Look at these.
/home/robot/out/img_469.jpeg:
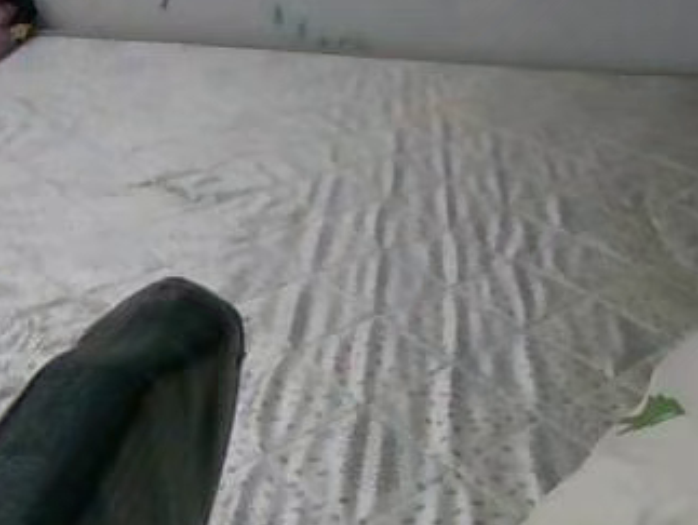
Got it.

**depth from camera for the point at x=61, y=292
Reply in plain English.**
2.8 feet or so.

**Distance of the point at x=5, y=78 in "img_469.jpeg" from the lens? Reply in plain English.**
Its depth is about 4.4 feet.

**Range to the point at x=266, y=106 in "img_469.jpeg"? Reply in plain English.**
I'd estimate 4.2 feet.

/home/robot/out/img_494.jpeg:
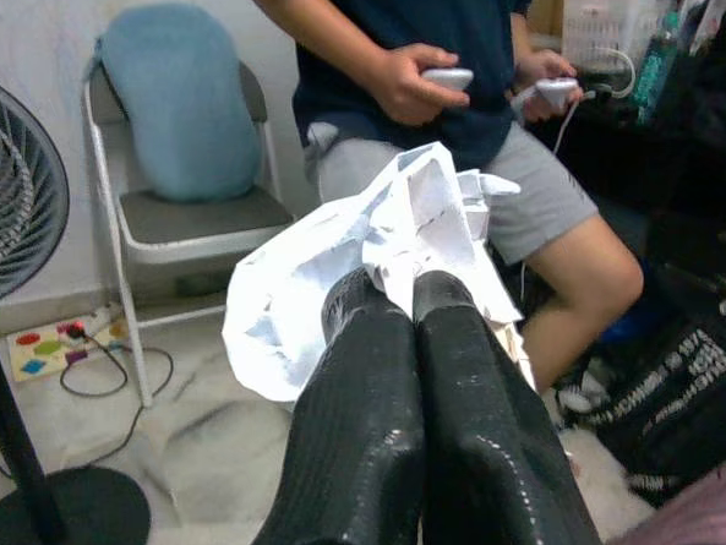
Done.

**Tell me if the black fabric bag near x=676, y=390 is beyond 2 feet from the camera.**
yes

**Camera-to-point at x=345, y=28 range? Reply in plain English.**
2.2 feet or so.

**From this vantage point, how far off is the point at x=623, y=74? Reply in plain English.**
I'd say 3.5 feet.

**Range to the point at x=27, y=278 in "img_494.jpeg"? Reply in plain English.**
It's about 1.7 feet away.

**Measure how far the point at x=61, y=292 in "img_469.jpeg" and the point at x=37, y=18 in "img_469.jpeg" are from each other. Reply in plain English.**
Estimated: 2.8 feet.

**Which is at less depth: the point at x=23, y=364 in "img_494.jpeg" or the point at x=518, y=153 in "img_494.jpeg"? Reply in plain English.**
It looks like the point at x=518, y=153 in "img_494.jpeg" is nearer.

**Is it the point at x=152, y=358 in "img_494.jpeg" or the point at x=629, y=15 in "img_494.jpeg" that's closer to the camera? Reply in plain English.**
the point at x=629, y=15 in "img_494.jpeg"

